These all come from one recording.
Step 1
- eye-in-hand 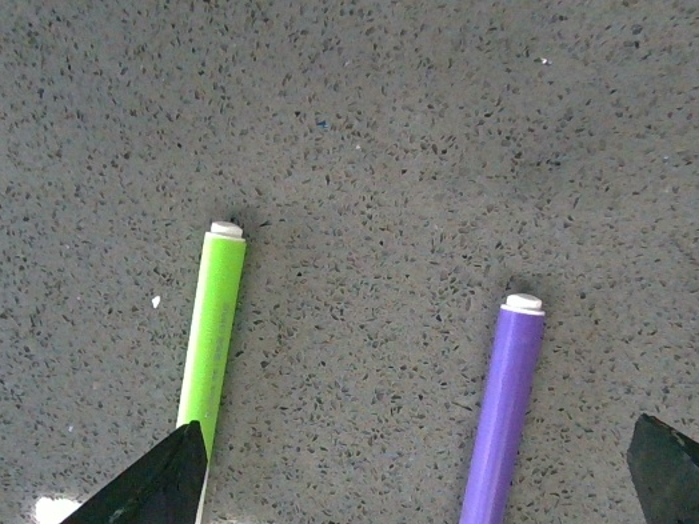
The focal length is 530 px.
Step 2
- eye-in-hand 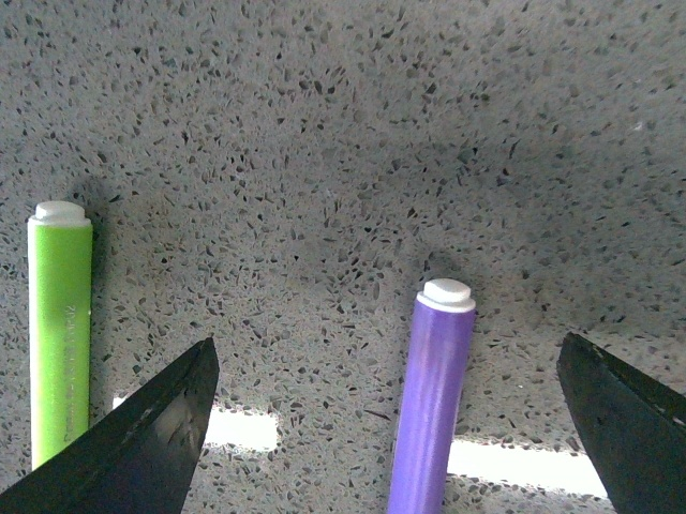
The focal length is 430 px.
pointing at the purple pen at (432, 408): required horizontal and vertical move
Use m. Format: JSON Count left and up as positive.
{"left_m": -0.015, "up_m": -0.020}
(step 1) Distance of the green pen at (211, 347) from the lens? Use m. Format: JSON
{"answer_m": 0.197}
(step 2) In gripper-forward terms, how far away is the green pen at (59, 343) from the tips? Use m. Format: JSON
{"answer_m": 0.021}
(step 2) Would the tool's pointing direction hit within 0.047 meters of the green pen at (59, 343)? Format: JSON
{"answer": false}
